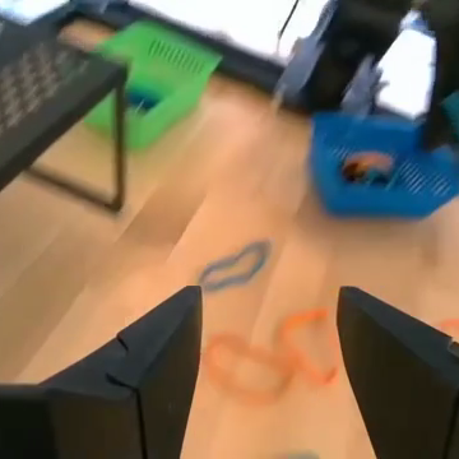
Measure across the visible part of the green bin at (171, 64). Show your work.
Real span ≈ 12.2 cm
Edges: (120, 33), (185, 115)
Span in pixels = √((185 - 120)² + (115 - 33)²) = 105 px
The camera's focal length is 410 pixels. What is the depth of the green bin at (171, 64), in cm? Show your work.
Depth = focal length × real span / span in pixels = 410 × 12.2 / 105 = 47.6 cm
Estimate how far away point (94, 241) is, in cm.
36.7
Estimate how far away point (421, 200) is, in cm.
43.2
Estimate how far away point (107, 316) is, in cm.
32.6
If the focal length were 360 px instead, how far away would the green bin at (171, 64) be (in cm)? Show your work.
Depth = focal length × real span / span in pixels = 360 × 12.2 / 105 = 41.8 cm
